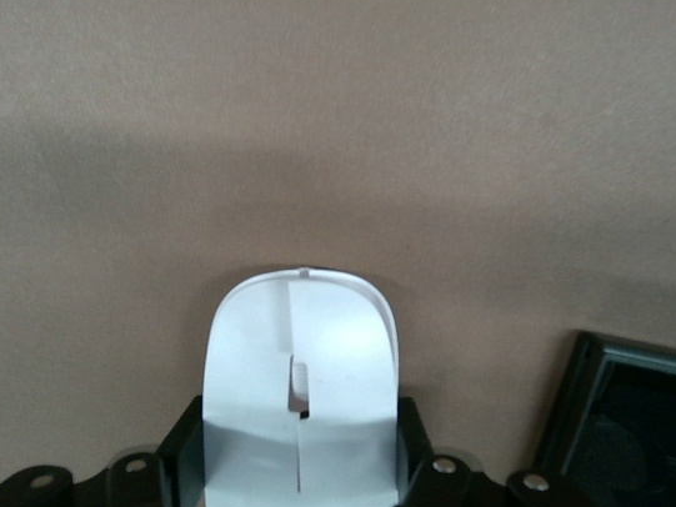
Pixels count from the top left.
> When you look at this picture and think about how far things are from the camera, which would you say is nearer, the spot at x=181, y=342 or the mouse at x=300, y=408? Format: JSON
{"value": "mouse at x=300, y=408"}
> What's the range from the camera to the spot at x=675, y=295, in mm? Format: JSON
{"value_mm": 148}
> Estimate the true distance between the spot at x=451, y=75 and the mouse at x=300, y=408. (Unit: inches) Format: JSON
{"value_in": 4.0}
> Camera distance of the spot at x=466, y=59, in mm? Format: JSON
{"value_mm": 136}
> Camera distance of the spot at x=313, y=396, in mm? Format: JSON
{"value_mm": 128}
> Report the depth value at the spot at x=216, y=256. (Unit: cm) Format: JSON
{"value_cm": 14.5}
